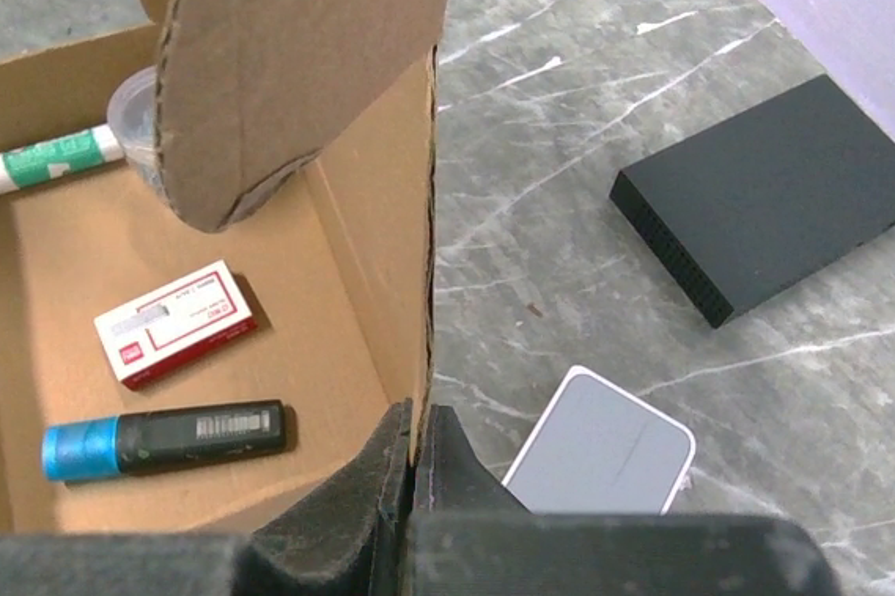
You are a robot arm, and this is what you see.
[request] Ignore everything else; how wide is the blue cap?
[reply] about 3.2 cm
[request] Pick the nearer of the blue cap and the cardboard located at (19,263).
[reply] the blue cap
